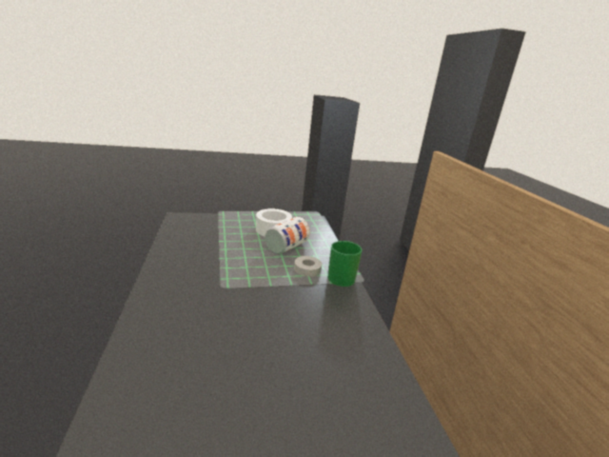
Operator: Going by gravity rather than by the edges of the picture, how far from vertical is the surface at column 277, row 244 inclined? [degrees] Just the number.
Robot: 0
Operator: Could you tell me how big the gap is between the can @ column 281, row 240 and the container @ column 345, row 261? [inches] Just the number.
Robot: 5
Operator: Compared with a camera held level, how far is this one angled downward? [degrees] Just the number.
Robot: 24
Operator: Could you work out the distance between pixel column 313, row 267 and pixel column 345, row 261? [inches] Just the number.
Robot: 4
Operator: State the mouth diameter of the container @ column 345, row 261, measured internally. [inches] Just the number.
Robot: 3
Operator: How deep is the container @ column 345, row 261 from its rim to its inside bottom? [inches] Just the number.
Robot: 3
